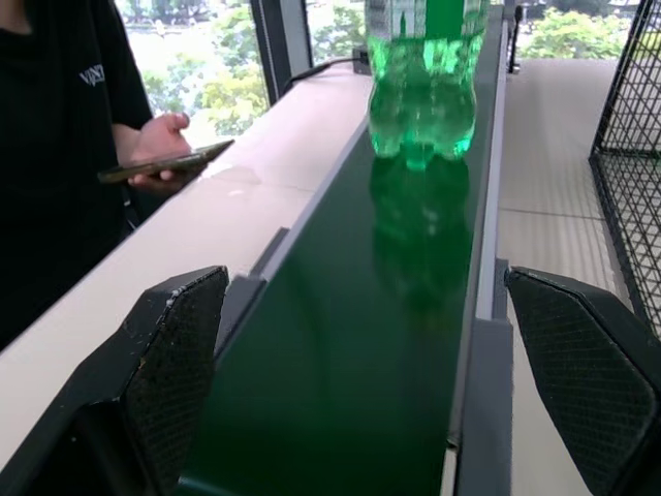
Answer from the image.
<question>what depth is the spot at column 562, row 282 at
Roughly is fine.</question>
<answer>about 8 cm</answer>
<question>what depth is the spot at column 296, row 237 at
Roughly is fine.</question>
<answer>about 18 cm</answer>
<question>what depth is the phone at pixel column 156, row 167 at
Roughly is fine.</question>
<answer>about 48 cm</answer>
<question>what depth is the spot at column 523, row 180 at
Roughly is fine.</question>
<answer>about 37 cm</answer>
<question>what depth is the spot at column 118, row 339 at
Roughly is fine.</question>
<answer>about 7 cm</answer>
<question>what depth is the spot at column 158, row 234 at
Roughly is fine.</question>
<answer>about 38 cm</answer>
